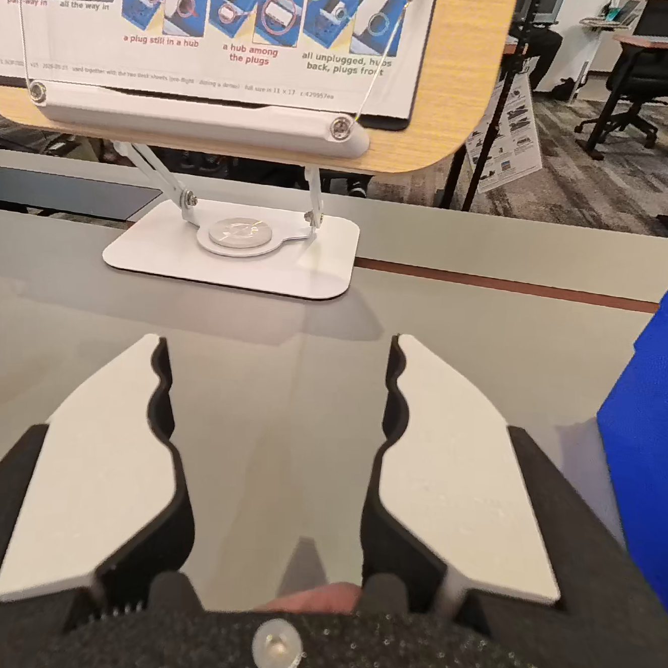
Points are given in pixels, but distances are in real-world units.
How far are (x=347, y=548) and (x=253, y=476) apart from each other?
5.8cm

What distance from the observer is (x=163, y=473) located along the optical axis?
0.232 ft

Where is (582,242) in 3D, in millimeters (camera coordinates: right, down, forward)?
(259, -92, 487)

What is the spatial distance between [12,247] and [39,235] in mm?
30

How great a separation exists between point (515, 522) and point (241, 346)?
0.23 m

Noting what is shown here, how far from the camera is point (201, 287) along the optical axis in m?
0.34

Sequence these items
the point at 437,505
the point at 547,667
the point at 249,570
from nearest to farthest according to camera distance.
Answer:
the point at 547,667
the point at 437,505
the point at 249,570

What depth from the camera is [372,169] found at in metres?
0.26

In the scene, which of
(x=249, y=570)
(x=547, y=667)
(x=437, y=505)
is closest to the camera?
(x=547, y=667)

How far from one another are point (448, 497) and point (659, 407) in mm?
184

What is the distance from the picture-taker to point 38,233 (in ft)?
1.24

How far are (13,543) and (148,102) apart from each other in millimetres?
257

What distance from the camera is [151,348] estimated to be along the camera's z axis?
0.11m

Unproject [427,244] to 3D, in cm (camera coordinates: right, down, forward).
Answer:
(9.0, -8.8, 44.7)

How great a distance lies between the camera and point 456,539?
0.218ft

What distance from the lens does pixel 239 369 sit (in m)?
0.27

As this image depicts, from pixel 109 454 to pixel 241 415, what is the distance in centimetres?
16.2

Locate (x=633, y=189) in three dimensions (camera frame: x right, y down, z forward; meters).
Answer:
(1.984, -0.943, 3.163)

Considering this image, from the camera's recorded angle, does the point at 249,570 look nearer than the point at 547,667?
No

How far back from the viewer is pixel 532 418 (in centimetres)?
26.4

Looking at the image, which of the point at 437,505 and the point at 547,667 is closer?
the point at 547,667

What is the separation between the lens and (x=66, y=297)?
30.2 cm
